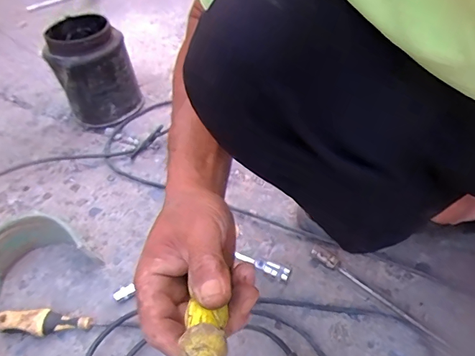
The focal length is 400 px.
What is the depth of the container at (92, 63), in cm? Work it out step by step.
Edges: (66, 16), (122, 118)
Actual span ~ 22.4 cm
Span in pixels = sqrt((122 - 66)**2 + (118 - 16)**2) = 116 px
Depth = focal length * actual span / span in pixels = 400 * 22.4 / 116 = 77.2 cm
